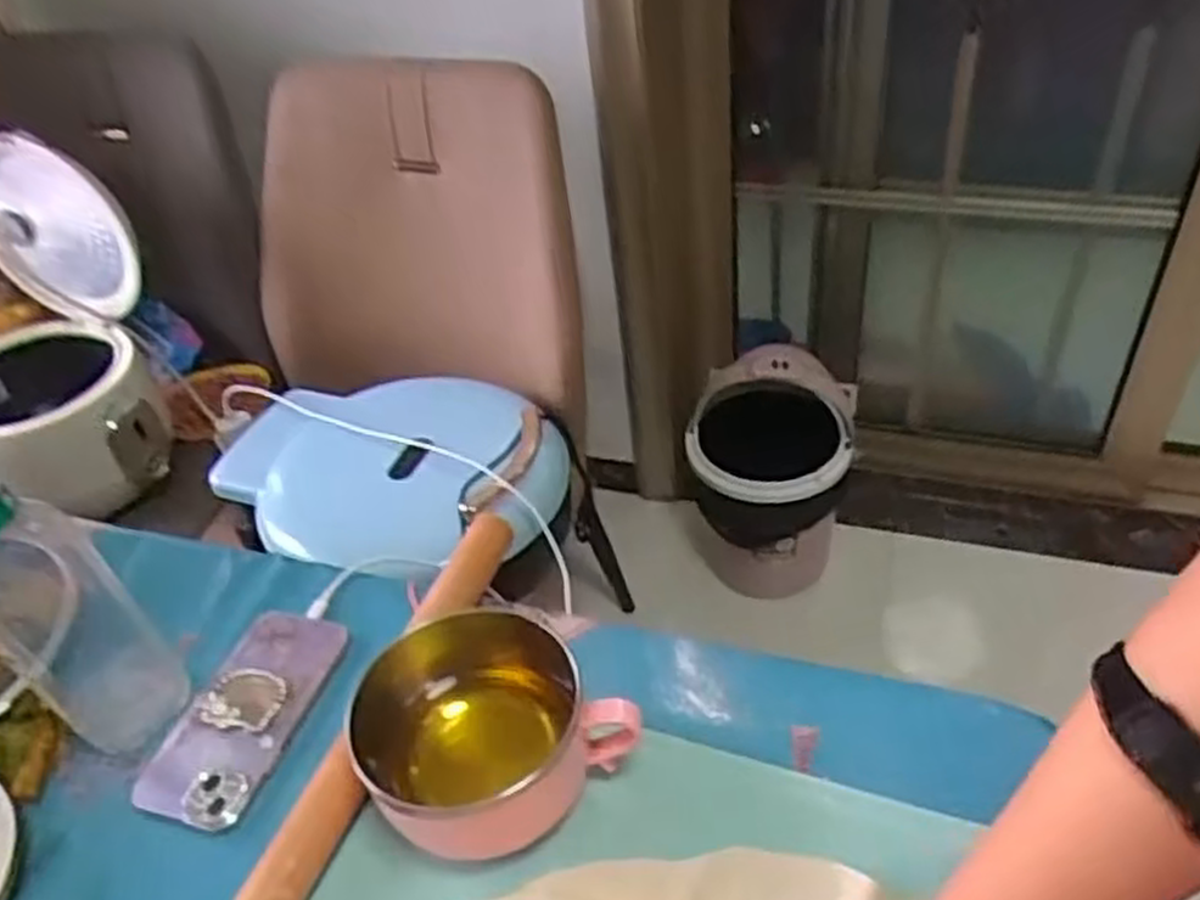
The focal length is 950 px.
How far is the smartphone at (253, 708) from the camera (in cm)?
66.1
